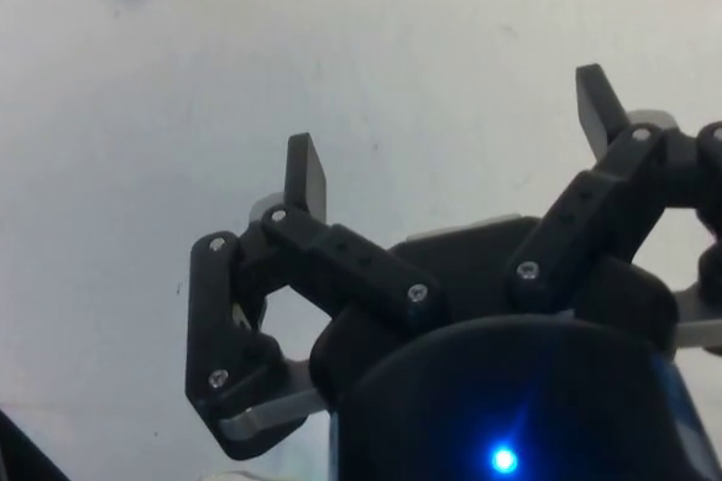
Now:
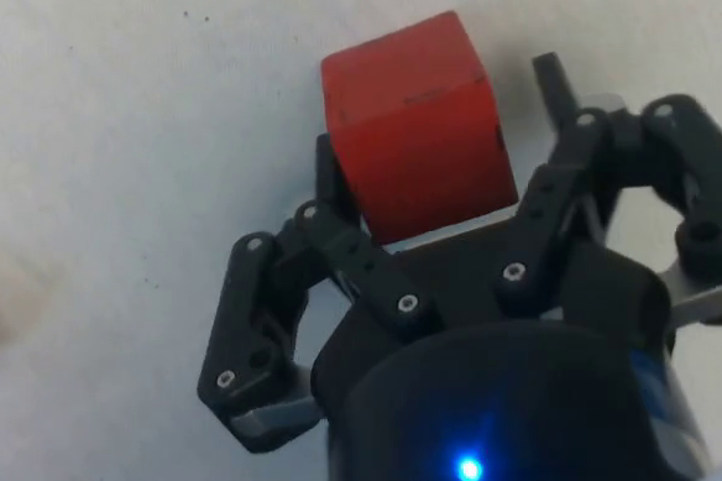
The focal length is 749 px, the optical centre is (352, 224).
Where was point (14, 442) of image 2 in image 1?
[147, 53]
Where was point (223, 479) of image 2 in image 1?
[272, 137]
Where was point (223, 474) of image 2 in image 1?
[274, 133]
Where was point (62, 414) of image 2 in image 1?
[192, 40]
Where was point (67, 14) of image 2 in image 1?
out of view
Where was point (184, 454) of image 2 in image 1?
[257, 106]
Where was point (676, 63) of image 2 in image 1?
out of view
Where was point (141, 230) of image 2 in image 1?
out of view
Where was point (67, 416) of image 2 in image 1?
[195, 42]
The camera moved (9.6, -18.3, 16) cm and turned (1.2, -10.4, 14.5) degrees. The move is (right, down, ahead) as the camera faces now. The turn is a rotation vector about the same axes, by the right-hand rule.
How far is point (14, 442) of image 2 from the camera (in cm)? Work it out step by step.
Match in image 1: (147, 53)
Lens distortion: small
Corrected for the turn = (147, 53) rotated by (-1.2, 10.4, -14.5) degrees = (254, 113)
Shift in y = 113 - 442 = -329 px
Pixels from centre = 113 - 224 = -111 px
Depth = (focal length * move down - pixels from centre * move ahead) / shift = (749 * (-18.3) - (-111) * 16) / (-329) = (-13706.7 - (-1776)) / (-329) = -11930.7 / (-329) = 36.3 cm
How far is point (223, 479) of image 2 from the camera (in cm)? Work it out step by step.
Match in image 1: (272, 137)
Lens distortion: small
Corrected for the turn = (272, 137) rotated by (-1.2, 10.4, -14.5) degrees = (390, 159)
Shift in y = 159 - 479 = -320 px
Pixels from centre = 159 - 224 = -65 px
Depth = (focal length * move down - pixels from centre * move ahead) / shift = (749 * (-18.3) - (-65) * 16) / (-320) = (-13706.7 - (-1040)) / (-320) = -12666.7 / (-320) = 39.6 cm
